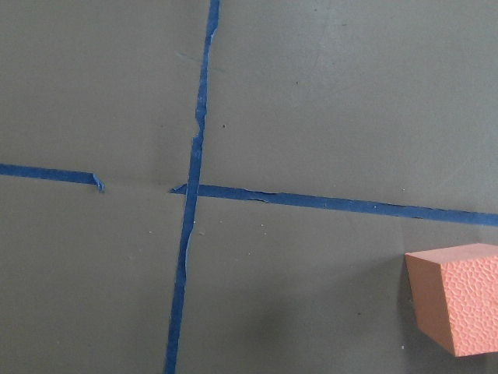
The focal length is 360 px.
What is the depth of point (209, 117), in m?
0.31
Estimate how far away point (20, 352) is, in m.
0.31
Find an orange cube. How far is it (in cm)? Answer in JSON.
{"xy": [454, 280], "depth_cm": 23.3}
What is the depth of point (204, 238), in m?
0.31
